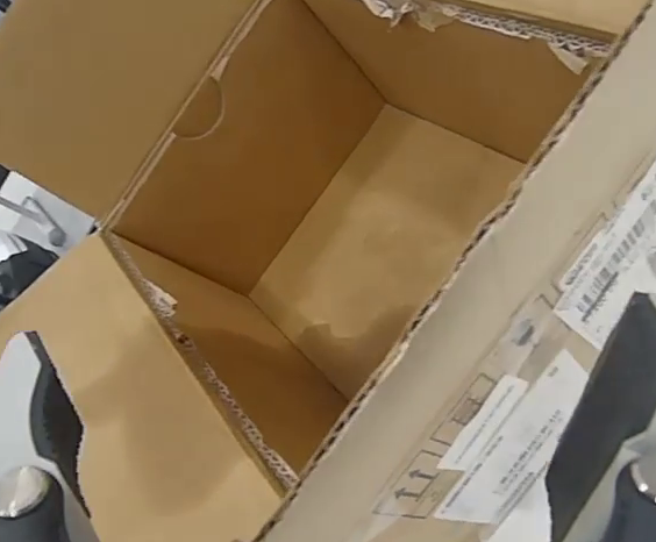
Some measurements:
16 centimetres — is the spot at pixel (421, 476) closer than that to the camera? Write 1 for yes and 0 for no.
0
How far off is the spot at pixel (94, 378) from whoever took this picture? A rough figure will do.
32 centimetres
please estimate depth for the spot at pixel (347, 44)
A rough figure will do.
43 centimetres
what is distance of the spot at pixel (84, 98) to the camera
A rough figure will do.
39 centimetres
